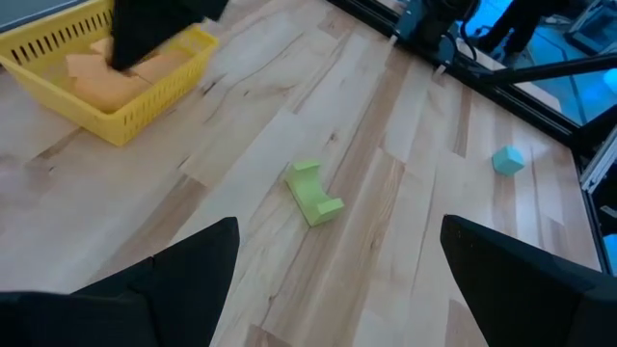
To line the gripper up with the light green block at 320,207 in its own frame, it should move 0.002 metres left and 0.072 metres down.
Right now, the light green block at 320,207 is 0.185 metres from the gripper tips.
